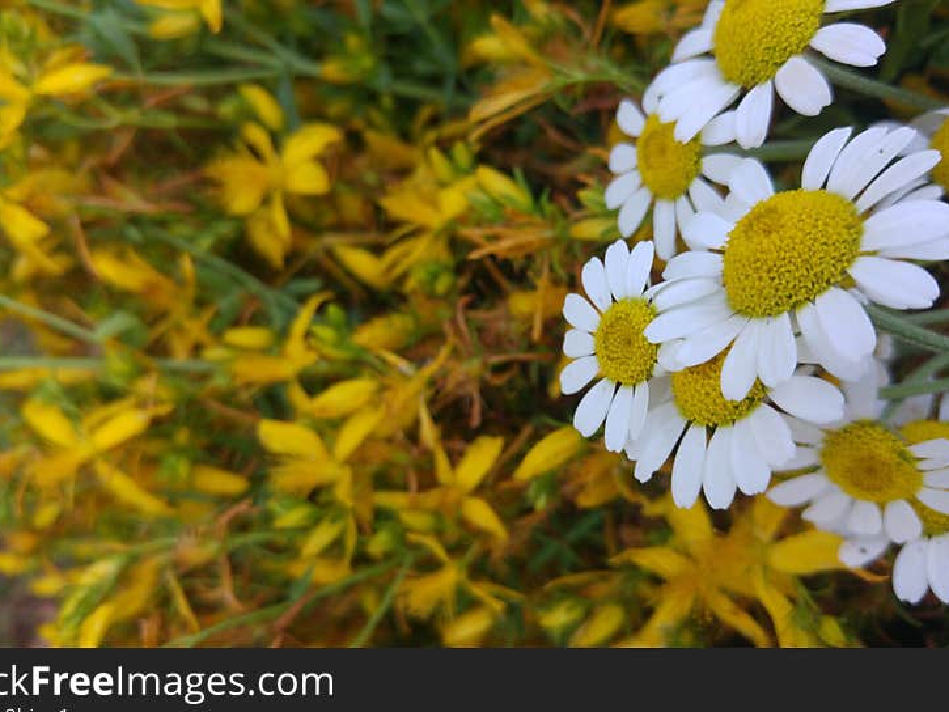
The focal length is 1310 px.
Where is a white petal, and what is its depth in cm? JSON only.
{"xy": [907, 224], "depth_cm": 8.8}
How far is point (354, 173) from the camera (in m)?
0.151
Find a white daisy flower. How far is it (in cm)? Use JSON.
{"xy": [803, 263], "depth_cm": 9.0}
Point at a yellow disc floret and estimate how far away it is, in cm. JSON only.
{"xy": [789, 251], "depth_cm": 9.1}
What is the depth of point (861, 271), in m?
0.089
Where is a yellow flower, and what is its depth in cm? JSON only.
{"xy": [272, 181], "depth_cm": 14.3}
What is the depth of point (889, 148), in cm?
9.1
